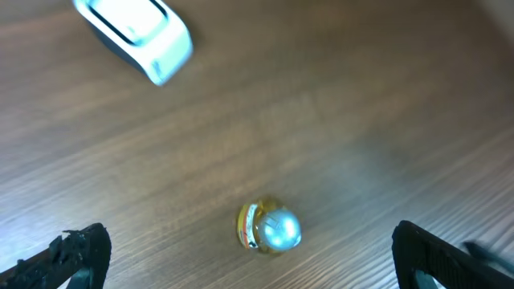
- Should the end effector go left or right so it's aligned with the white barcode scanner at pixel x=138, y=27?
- Left, I think.
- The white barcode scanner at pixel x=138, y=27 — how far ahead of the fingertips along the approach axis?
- Looks like 12 in.
